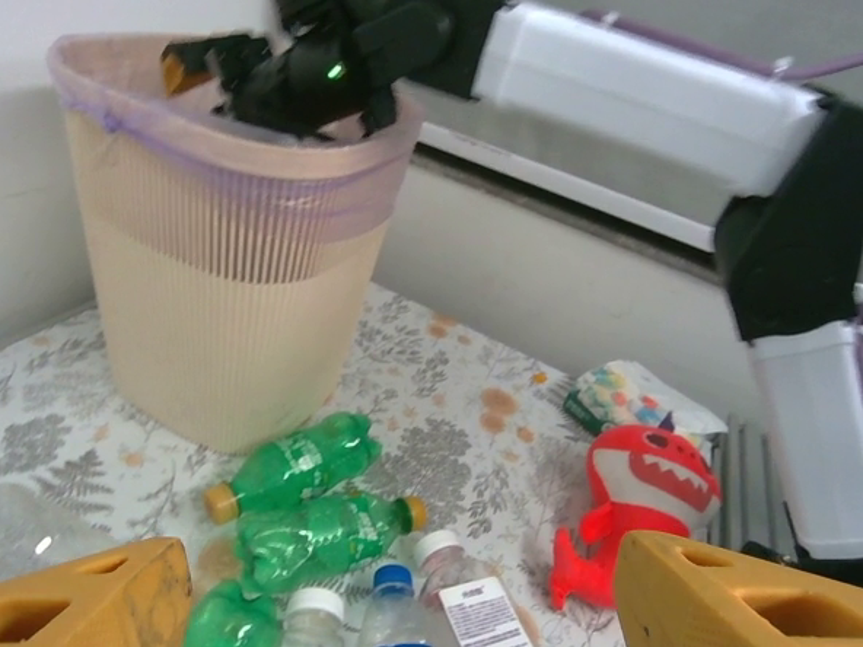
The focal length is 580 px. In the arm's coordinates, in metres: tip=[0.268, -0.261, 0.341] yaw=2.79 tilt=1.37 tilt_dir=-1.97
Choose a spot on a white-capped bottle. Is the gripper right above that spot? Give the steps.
White-capped bottle: pixel (312, 641)
Going straight down, the gripper lands: below the image
Error right in the image ≈ 0.005 m
Error up in the image ≈ 0.130 m
Image right, in the arm's axes = (cos(yaw), sin(yaw)) = (cos(2.79), sin(2.79)) = (-0.939, 0.344)
Image up, in the arm's axes = (-sin(yaw), cos(yaw)) = (-0.344, -0.939)
Move = error right × image right + error up × image up = 0.005 × (-0.939, 0.344) + 0.130 × (-0.344, -0.939) = (-0.049, -0.120) m
Target = tip + move = (0.268, -0.261) + (-0.049, -0.120) = (0.219, -0.381) m
Distance to move = √((-0.049)² + (-0.120)²) = 0.130 m
Lined up (within 0.02 m)? 0.130 ≥ 0.02, so no
